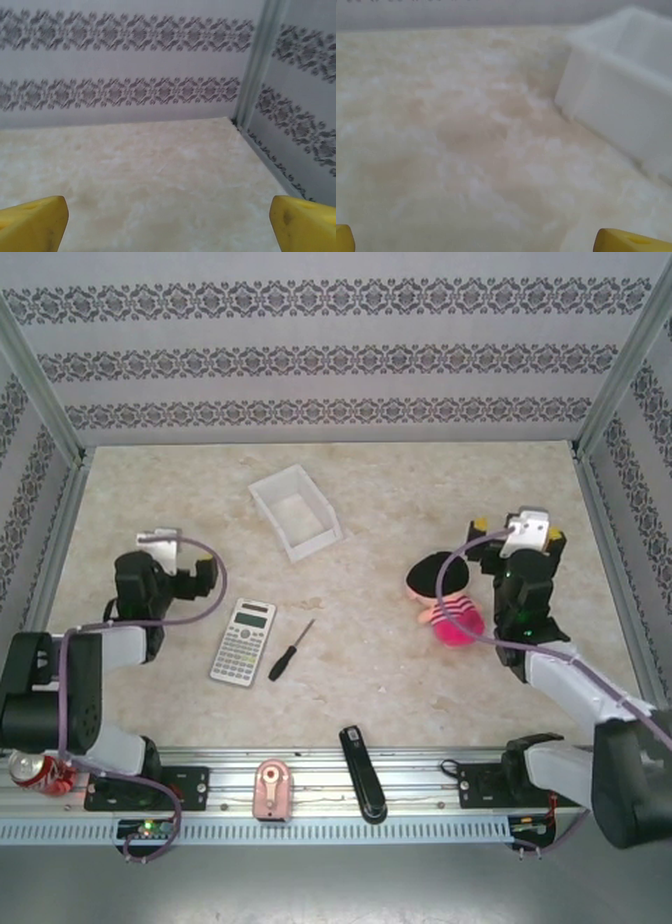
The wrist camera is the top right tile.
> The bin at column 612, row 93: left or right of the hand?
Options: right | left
right
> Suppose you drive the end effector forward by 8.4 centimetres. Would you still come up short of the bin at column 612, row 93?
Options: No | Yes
Yes
